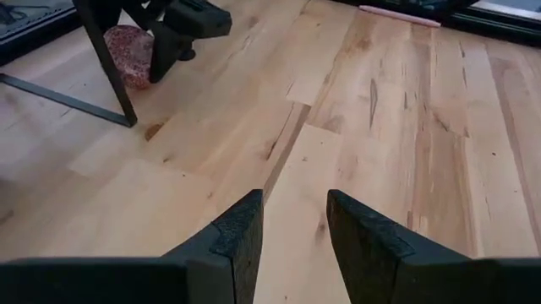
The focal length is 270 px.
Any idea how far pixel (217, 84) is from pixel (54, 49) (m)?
That's roughly 0.225 m.
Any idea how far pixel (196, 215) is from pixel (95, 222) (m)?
That's roughly 0.076 m.
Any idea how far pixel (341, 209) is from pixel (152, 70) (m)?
That's roughly 0.264 m.
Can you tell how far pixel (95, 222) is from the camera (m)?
0.210 m.
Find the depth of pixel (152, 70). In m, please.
Approximately 0.282 m.
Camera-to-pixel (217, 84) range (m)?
It's roughly 0.332 m from the lens.
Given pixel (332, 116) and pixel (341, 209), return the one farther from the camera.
Pixel (332, 116) is the farther one.
